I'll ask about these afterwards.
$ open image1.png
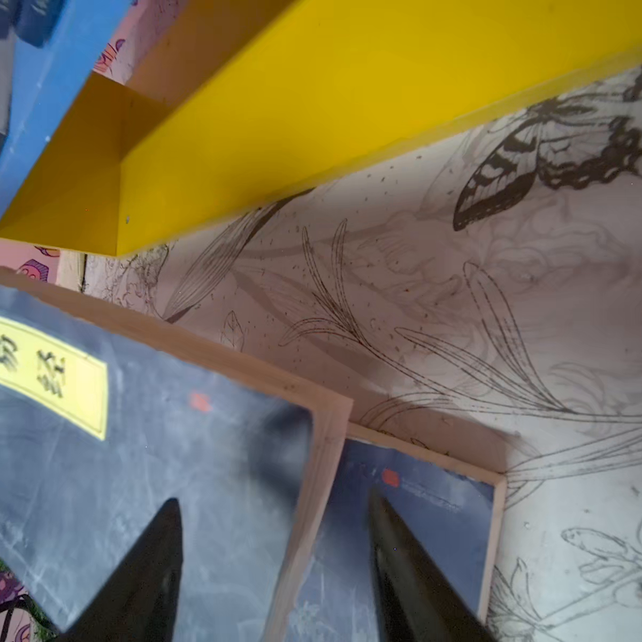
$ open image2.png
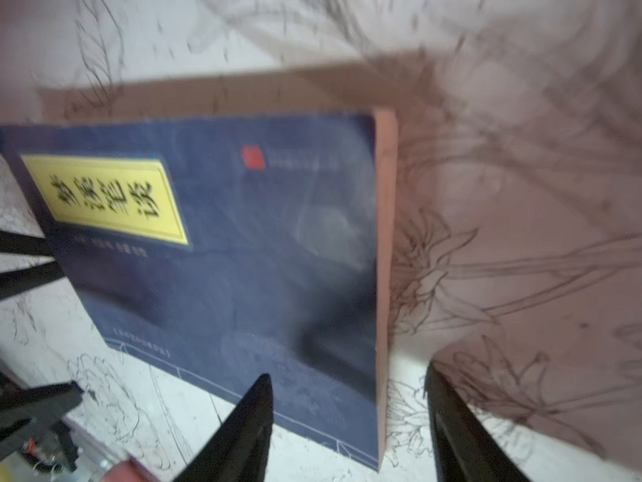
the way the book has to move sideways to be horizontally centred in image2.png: right.
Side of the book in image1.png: left.
